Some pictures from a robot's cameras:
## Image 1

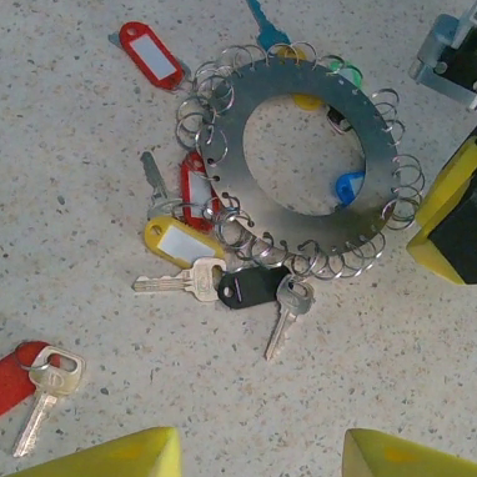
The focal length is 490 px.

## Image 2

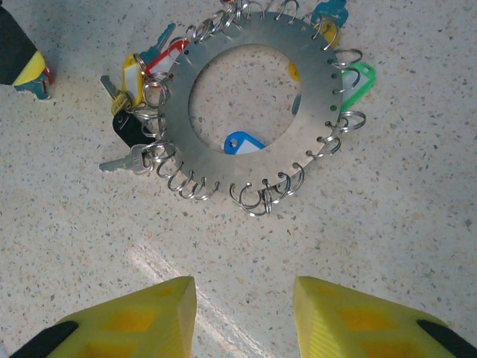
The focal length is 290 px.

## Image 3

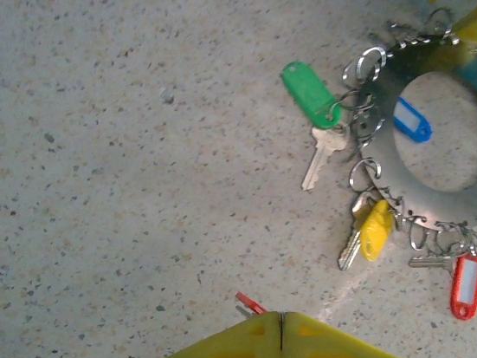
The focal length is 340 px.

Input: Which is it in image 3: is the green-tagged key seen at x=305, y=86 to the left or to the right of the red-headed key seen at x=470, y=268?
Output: left
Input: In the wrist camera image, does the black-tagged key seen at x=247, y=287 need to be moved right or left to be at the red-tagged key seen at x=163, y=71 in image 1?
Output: left
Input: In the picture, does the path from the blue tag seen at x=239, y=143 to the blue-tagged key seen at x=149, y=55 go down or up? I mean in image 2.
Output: up
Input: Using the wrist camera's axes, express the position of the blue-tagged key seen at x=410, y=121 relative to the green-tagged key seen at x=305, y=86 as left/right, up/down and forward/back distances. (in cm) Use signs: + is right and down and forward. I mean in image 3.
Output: [7.5, 1.7, 2.0]
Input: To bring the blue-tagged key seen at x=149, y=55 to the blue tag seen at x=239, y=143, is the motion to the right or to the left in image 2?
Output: right
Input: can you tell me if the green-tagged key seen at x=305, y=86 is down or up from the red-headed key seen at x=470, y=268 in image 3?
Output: up
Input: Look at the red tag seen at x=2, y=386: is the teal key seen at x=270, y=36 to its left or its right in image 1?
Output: right
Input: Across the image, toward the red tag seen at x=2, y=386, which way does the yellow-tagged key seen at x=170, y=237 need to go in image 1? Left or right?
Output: left
